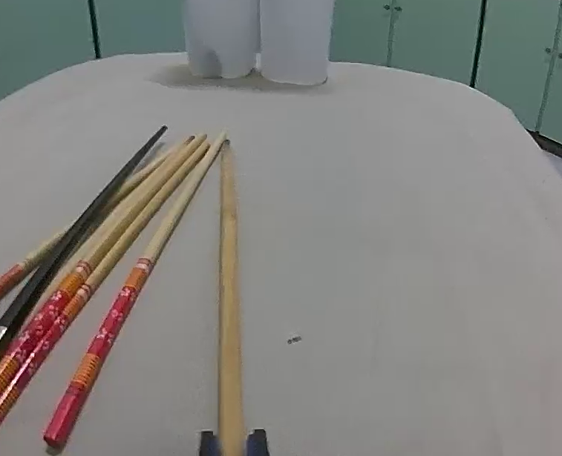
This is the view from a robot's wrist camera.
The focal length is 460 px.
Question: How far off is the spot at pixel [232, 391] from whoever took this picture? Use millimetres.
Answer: 134 millimetres or so.

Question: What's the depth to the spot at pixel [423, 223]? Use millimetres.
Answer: That's 232 millimetres.

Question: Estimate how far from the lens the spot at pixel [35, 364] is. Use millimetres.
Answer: Close to 139 millimetres.

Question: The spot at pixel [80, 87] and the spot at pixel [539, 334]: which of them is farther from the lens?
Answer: The spot at pixel [80, 87] is further away.

